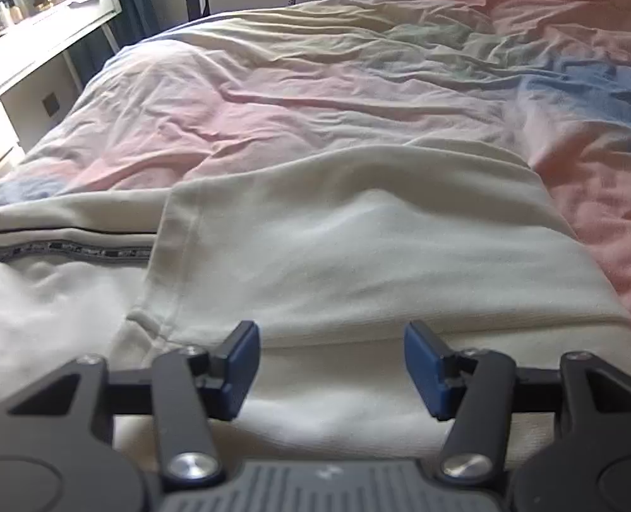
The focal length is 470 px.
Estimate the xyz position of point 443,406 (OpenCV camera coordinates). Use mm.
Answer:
(28, 34, 99)

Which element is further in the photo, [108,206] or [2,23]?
[2,23]

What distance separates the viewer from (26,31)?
132.4 centimetres

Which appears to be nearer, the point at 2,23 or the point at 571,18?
the point at 571,18

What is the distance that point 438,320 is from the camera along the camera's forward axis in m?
0.21

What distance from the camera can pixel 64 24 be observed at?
1.50 m

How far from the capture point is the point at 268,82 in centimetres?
57.7

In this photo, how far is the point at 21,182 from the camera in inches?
19.55

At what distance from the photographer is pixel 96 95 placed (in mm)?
686

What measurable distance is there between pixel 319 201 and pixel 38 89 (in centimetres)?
220.7

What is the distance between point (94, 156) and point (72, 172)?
0.125 feet

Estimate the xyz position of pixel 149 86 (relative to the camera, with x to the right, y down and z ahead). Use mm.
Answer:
(-246, -245, 629)

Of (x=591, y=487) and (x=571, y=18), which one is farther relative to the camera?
(x=571, y=18)

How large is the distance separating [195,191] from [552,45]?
19.77 inches

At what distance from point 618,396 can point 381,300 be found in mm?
151

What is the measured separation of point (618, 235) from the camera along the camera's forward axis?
0.920 ft

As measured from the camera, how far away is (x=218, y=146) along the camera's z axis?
0.48 metres

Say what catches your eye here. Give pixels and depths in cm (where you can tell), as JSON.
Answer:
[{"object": "bed", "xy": [450, 94], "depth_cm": 48.1}, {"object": "folded leg", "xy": [374, 258]}]
